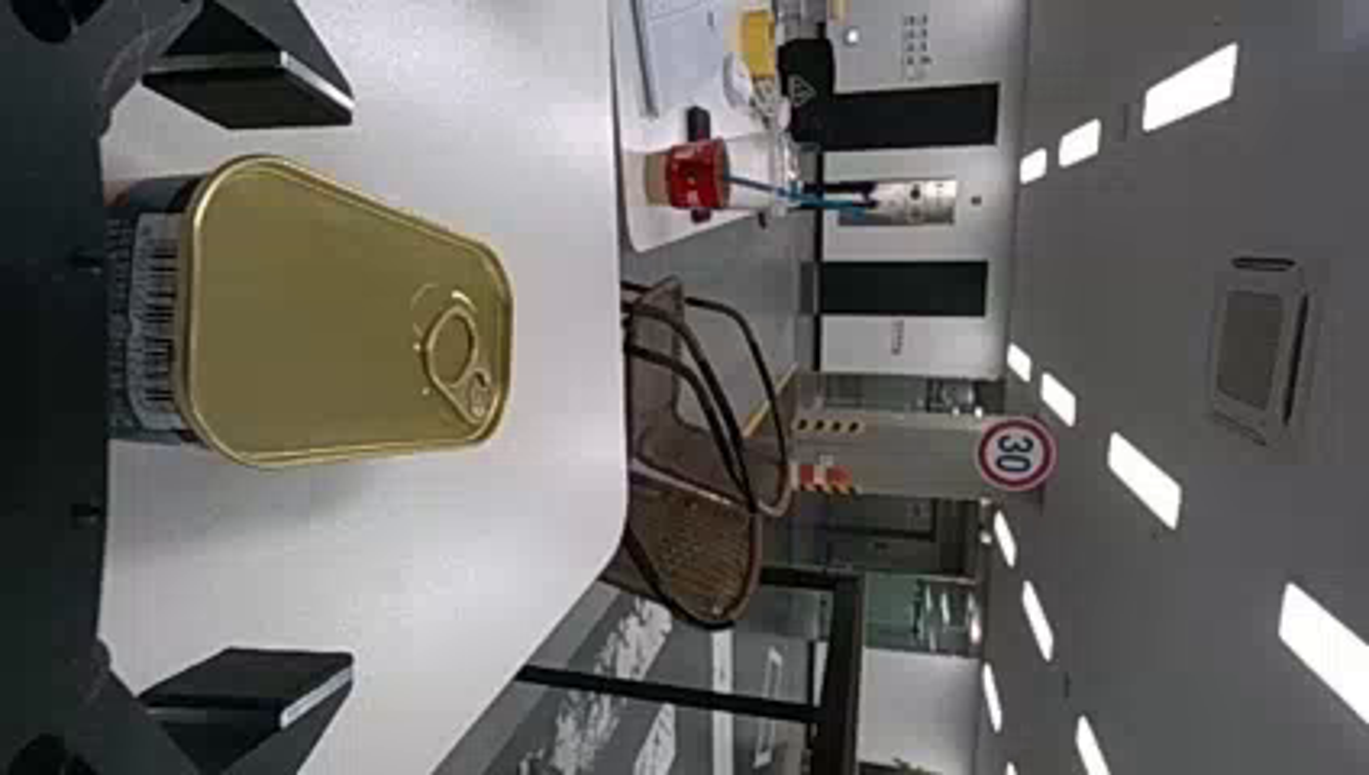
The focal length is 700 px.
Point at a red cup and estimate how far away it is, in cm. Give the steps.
Position in the image: (695, 159)
Edge pixels: (697, 143), (697, 208)
Size in pixels = 208 - 143 = 65 px
Physical size ≈ 6.8 cm
Distance from the camera = focal length × physical size / size in pixels = 700 × 6.8 / 65 = 73.2 cm
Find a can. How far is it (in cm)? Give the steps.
Position in the image: (311, 314)
Edge pixels: (307, 171), (313, 459)
Size in pixels = √((313 - 307)² + (459 - 171)²) = 288 px
Physical size ≈ 5.6 cm
Distance from the camera = focal length × physical size / size in pixels = 700 × 5.6 / 288 = 13.6 cm
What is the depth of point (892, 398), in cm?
967.7
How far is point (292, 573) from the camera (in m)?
0.20
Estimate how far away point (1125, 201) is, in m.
5.00
